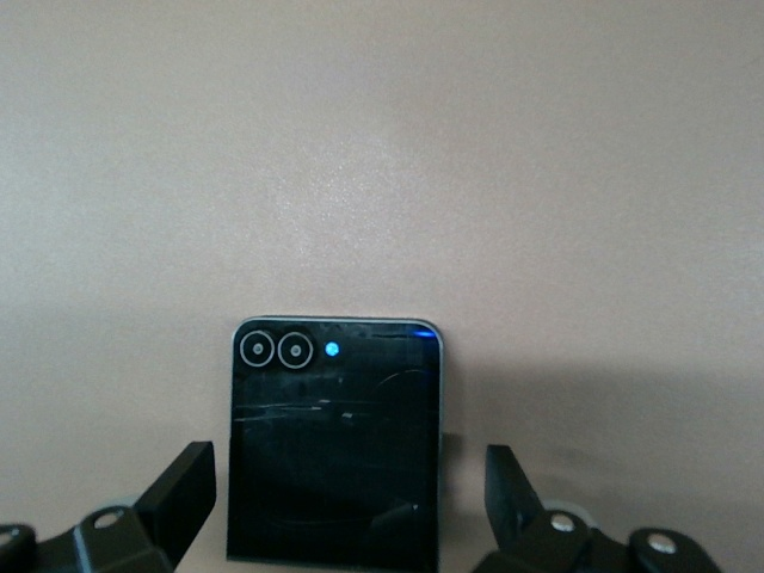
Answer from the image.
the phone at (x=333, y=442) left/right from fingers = Left by 0.6 cm
